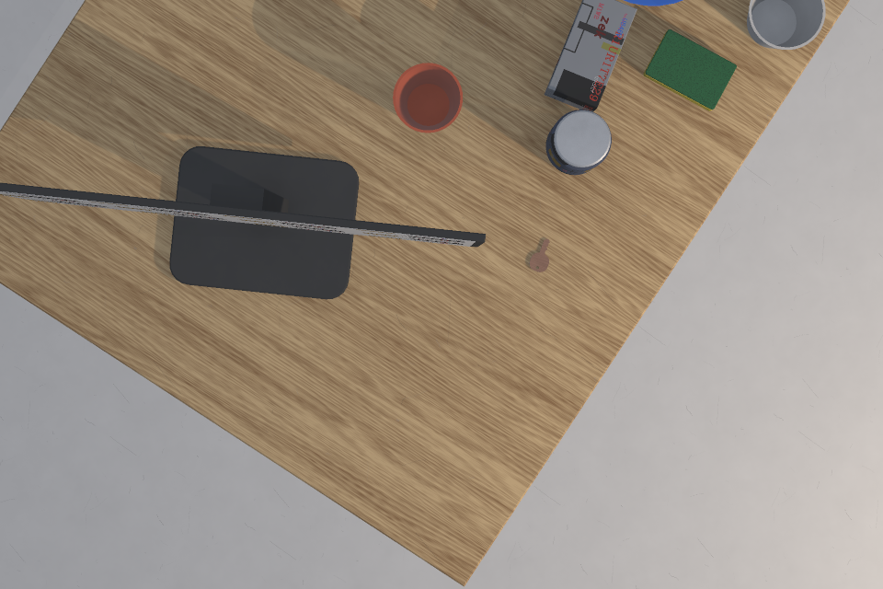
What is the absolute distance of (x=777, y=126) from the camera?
106.69 inches

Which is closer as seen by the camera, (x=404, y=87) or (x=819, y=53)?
(x=404, y=87)

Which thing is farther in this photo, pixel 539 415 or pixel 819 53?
pixel 819 53

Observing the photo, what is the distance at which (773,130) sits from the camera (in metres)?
2.71

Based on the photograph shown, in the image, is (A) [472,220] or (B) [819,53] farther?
(B) [819,53]

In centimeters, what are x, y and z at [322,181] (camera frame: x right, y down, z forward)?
(-14.5, -13.7, 193.2)

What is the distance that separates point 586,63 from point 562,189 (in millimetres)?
164

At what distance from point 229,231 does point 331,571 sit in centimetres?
96.5

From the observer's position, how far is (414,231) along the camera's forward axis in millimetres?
1513

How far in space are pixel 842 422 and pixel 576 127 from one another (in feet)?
3.67

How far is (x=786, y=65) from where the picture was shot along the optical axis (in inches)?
76.38

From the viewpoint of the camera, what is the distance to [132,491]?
2719mm

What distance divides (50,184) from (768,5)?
90.5cm

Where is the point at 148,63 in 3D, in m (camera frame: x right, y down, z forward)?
(-0.358, -0.282, 1.940)

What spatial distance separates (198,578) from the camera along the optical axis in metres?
2.72

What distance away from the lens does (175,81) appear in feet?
6.37

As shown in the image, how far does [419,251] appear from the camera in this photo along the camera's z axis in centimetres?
194.3
